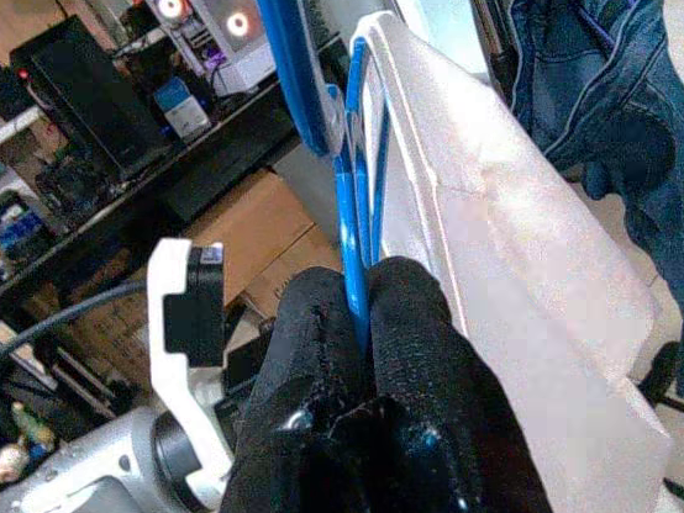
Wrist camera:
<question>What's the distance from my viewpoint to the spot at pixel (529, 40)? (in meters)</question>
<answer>Approximately 0.548m.</answer>
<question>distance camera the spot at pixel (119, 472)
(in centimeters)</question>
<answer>Depth: 21.3cm.</answer>
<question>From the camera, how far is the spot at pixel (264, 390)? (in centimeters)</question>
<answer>About 6.6cm.</answer>
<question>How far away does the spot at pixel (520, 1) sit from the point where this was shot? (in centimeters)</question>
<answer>It's about 53.0cm away.</answer>
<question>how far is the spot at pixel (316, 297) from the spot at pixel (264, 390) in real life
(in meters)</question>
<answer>0.019m or so.</answer>
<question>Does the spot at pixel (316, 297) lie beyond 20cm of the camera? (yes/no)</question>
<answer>No</answer>
